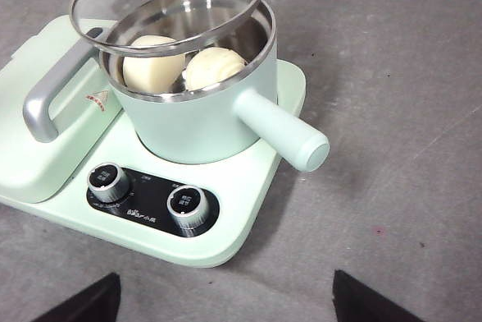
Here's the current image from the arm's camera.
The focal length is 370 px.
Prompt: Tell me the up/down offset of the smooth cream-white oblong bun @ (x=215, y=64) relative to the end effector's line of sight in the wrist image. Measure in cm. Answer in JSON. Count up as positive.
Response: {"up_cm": 6.1}

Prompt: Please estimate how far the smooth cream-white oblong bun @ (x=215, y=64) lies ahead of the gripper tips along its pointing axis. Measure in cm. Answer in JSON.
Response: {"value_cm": 23.7}

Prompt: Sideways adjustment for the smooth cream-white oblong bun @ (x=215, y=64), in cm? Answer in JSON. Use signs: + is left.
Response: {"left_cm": 1.0}

